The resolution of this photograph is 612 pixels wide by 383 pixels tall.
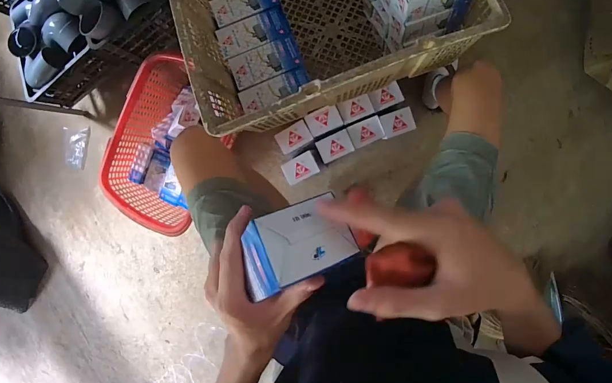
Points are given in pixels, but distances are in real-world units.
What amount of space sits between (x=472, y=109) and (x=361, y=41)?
0.968ft

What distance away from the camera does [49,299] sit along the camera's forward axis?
3.877 feet

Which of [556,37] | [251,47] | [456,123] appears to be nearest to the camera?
[456,123]

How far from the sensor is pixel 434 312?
21.7 cm

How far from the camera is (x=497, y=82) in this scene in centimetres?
50.2

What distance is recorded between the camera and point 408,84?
37.53 inches

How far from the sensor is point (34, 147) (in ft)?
3.673

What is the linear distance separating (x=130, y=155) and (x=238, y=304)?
0.825m

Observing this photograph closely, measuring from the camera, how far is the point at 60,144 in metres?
1.095

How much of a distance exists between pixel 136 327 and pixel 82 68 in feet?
3.054

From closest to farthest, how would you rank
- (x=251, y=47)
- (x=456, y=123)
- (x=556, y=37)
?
(x=456, y=123)
(x=251, y=47)
(x=556, y=37)

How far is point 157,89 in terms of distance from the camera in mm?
919

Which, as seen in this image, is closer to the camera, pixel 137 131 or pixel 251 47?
pixel 251 47

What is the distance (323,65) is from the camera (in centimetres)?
68.5

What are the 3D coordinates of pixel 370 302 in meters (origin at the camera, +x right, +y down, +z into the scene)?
(0.044, 0.072, 0.221)

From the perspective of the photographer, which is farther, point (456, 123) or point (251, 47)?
point (251, 47)

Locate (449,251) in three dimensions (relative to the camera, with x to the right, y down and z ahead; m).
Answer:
(0.094, 0.040, 0.215)

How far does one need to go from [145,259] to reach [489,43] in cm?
139.2

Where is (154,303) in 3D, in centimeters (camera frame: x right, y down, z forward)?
(-52.1, 40.7, 111.4)

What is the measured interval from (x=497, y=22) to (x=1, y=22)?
6.147 ft

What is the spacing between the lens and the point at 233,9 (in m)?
0.594

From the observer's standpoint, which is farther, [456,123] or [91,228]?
[91,228]

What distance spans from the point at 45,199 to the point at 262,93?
1.134 metres
